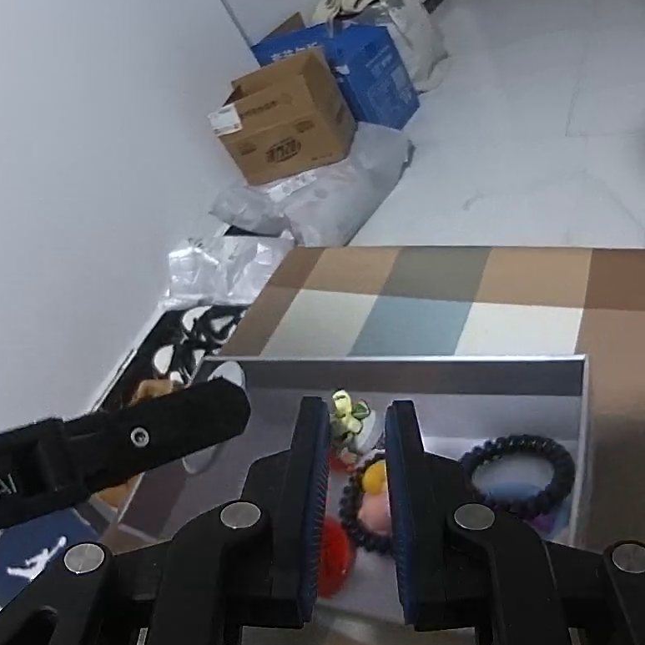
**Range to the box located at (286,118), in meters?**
Somewhere near 1.059 meters.

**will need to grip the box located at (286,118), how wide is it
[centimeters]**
Close to 28.9 centimeters.

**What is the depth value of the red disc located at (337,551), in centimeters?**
It's roughly 20.3 centimeters from the lens.

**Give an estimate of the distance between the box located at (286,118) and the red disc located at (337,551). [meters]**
I'd say 0.986 meters.

